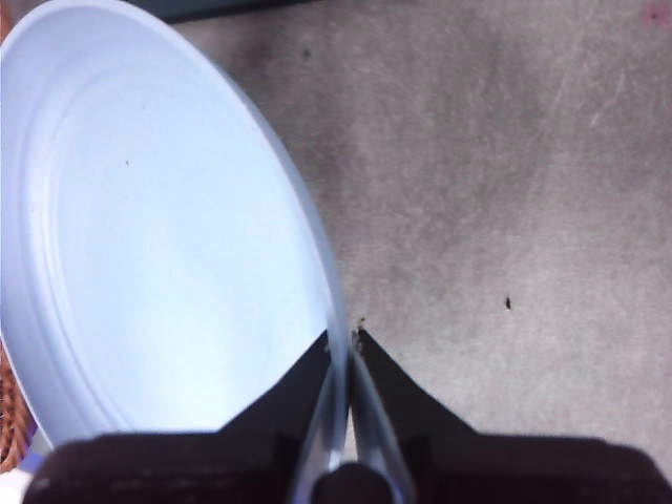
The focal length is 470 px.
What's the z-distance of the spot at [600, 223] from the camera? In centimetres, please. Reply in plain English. The depth of the spot at [600, 223] is 21.2 cm.
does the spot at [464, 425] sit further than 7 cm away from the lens Yes
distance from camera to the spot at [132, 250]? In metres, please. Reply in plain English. The camera is separated from the spot at [132, 250] by 0.200 m.
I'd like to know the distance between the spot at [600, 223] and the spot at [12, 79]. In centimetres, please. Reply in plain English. In the real scene, the spot at [600, 223] and the spot at [12, 79] are separated by 24.6 cm, point to point.
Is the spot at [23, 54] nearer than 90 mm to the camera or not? No
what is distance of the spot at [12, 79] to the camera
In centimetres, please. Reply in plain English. In this image, the depth of the spot at [12, 79] is roughly 17.6 cm.
